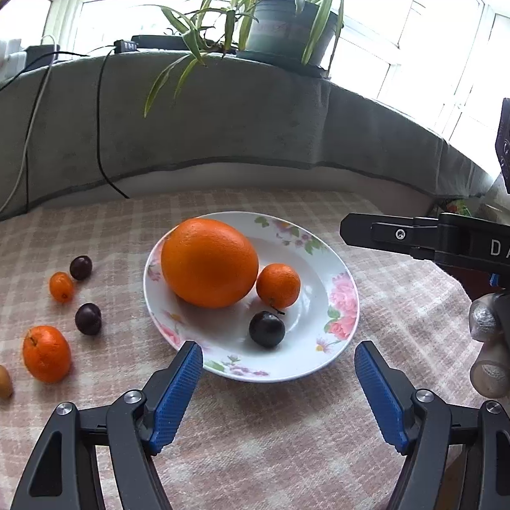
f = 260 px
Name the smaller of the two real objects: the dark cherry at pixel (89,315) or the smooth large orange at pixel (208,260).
the dark cherry
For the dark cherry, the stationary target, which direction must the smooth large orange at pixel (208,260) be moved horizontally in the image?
left
